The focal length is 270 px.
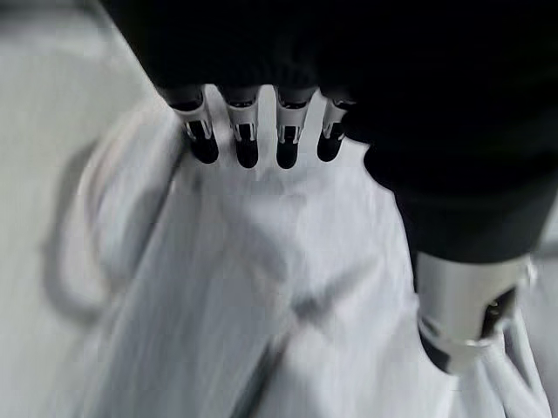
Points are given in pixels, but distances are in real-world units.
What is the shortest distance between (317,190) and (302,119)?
0.100 meters

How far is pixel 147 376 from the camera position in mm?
128

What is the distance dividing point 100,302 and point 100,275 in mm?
14

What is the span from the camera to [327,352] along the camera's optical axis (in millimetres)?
169

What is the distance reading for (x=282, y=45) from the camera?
2.35 inches

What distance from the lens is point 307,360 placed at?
15.9 centimetres

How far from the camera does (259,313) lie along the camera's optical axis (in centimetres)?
15.9

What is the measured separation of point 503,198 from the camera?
0.173 ft

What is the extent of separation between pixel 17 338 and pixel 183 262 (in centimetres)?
7.9

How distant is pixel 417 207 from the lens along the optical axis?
6.5cm

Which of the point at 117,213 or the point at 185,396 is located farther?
the point at 117,213

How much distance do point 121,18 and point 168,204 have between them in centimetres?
11.5

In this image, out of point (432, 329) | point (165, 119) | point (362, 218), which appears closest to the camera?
point (432, 329)

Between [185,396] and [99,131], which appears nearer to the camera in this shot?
[185,396]

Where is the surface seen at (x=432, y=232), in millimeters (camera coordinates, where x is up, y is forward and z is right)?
(-2, 67, 36)

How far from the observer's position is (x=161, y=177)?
17.5 centimetres

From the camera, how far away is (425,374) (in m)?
0.212

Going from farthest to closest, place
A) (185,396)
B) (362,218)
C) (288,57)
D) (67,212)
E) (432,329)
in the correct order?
1. (362,218)
2. (67,212)
3. (185,396)
4. (432,329)
5. (288,57)

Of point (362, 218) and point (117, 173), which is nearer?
point (117, 173)

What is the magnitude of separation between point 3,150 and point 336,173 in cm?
23.0

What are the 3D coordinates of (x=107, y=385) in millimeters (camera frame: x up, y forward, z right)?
(-76, 129, -83)

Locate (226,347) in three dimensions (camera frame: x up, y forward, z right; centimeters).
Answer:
(-6.4, 14.2, -3.0)

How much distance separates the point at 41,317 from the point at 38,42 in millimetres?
158
